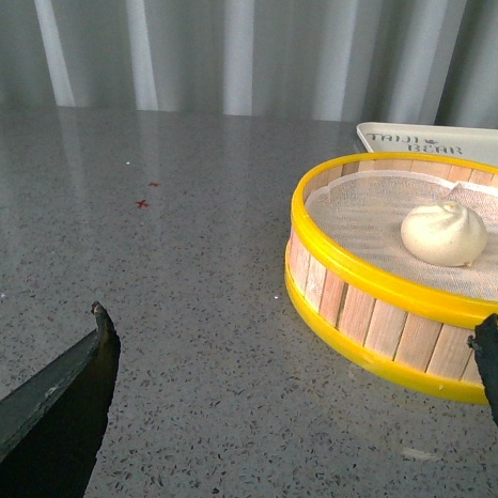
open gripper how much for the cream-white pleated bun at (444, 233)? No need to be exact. 6 cm, roughly.
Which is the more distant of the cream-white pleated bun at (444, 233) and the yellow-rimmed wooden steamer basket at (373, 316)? The cream-white pleated bun is farther.
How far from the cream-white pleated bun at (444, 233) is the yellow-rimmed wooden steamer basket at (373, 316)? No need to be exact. Roughly 10 cm.
